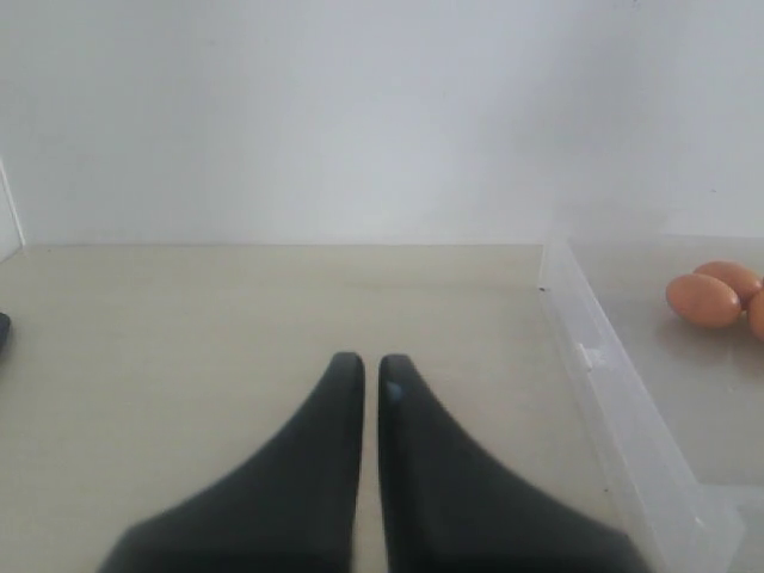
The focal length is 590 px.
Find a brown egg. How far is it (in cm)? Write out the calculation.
Location: (701, 299)
Opposite edges: (692, 323), (714, 278)
Apparent span = sqrt((714 - 692)^2 + (323 - 278)^2) = 50 px
True span: about 3.1 cm
Distance = focal length * true span / apparent span = 590 * 3.1 / 50 = 36.6 cm
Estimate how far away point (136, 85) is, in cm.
44.9
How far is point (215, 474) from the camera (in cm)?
27.4
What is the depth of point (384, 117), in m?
0.454
